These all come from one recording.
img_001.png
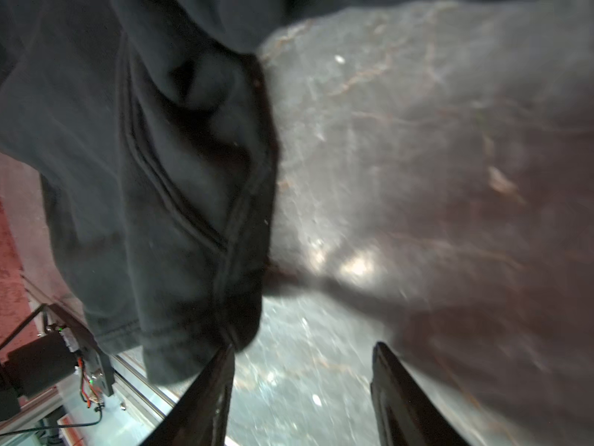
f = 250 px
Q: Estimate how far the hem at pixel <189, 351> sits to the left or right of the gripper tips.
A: 0.043 meters left or so.
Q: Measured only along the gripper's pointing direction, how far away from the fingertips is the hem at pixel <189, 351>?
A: 0.006 meters ahead.
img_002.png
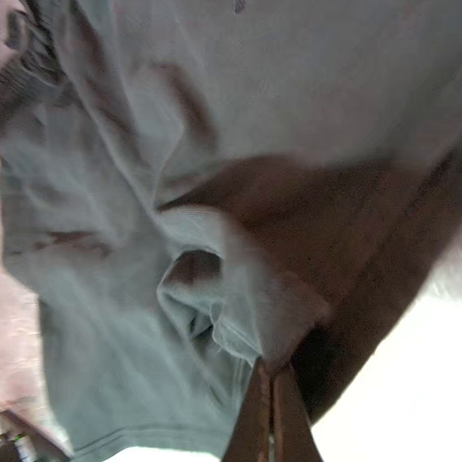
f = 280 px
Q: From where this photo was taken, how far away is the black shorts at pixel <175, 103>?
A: I'd say 0.185 meters.
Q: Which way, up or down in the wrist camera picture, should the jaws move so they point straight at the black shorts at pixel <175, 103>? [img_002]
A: The gripper should go up.
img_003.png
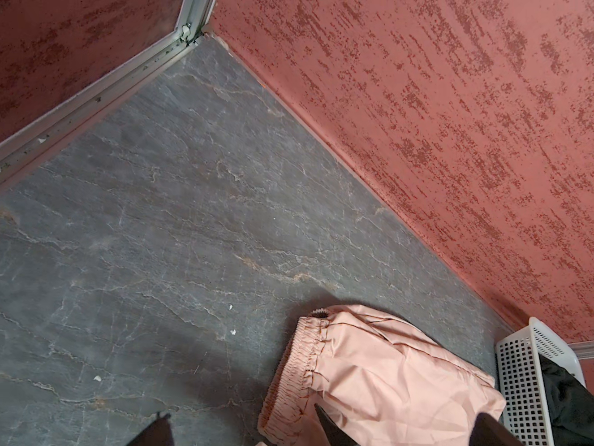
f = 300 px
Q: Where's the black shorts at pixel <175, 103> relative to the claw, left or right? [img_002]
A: From what I can see, left.
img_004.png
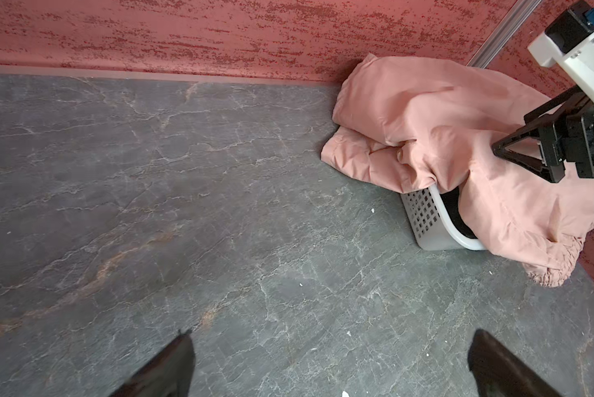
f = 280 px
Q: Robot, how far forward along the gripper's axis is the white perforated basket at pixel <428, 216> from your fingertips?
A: 0.288 meters from the fingertips.
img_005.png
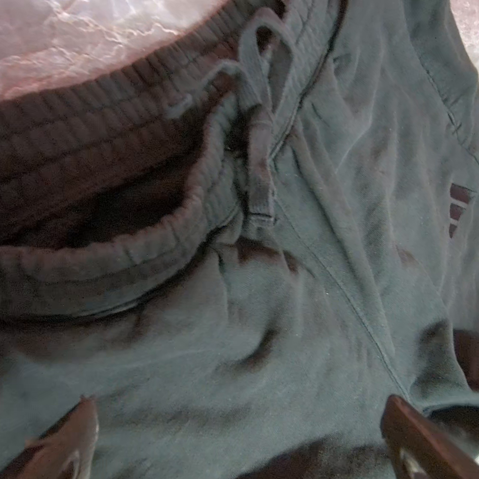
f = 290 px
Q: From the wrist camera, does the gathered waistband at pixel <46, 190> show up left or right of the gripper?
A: Going by the photo, left.
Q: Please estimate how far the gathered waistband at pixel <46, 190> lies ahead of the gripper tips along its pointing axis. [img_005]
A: 0.069 meters in the pointing direction.
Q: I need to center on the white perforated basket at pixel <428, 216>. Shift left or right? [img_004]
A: Confirmed: right.
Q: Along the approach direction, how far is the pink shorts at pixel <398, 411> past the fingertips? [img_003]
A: 0.240 meters more.
